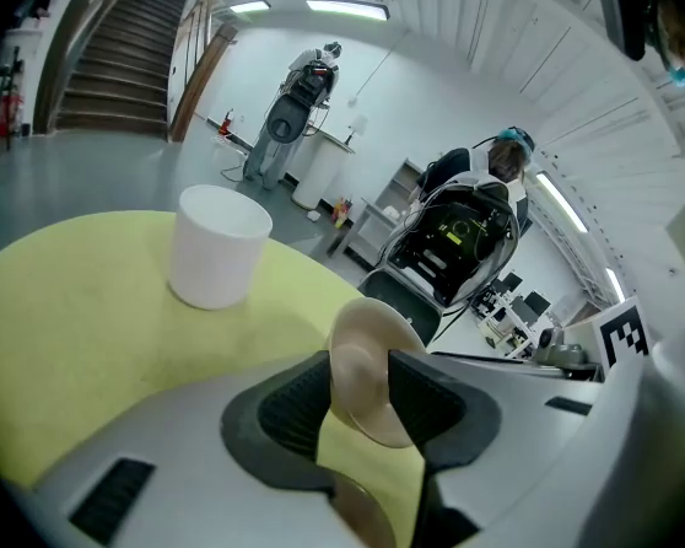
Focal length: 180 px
the point at (524, 245) depth - 9.2 ft.
the point at (377, 152) depth - 5.6 ft.
the point at (268, 178) depth - 5.2 ft.
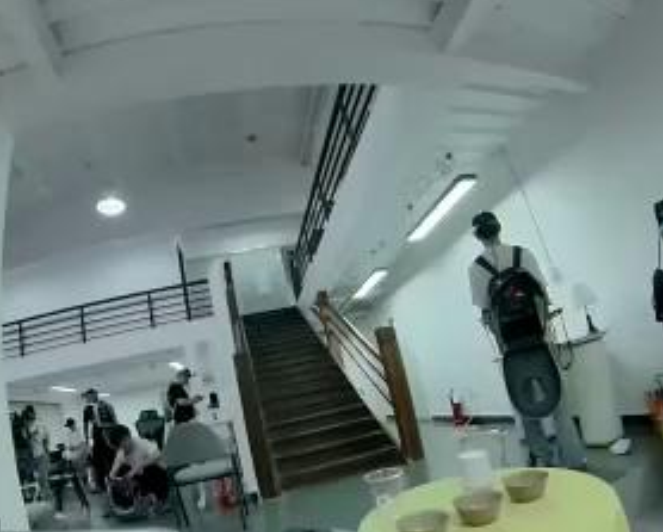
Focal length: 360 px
the point at (399, 249) depth - 15.9 ft.
the point at (566, 94) depth - 7.9 ft.
the point at (163, 330) depth - 20.3 ft.
